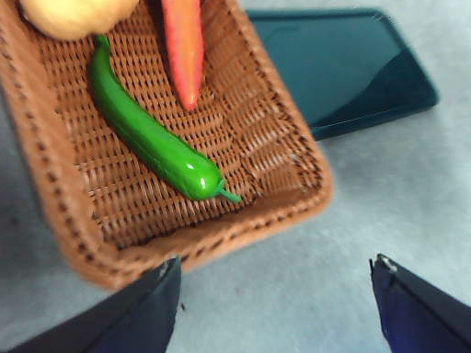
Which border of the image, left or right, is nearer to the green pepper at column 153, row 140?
Left
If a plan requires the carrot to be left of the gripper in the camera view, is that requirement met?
Yes
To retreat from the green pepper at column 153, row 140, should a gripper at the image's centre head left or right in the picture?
Right
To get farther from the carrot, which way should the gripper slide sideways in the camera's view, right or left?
Right
